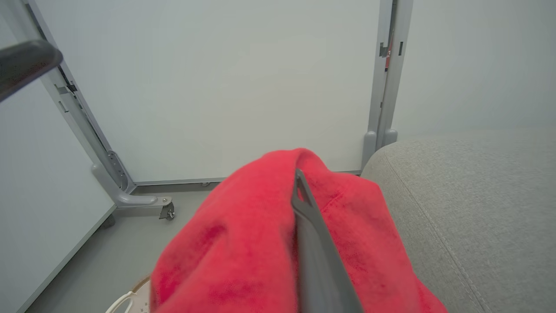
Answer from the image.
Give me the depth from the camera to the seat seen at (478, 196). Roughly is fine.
Roughly 27 cm
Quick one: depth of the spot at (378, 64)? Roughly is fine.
Roughly 61 cm
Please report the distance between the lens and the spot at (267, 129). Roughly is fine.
Roughly 73 cm
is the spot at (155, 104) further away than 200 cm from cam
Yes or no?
No
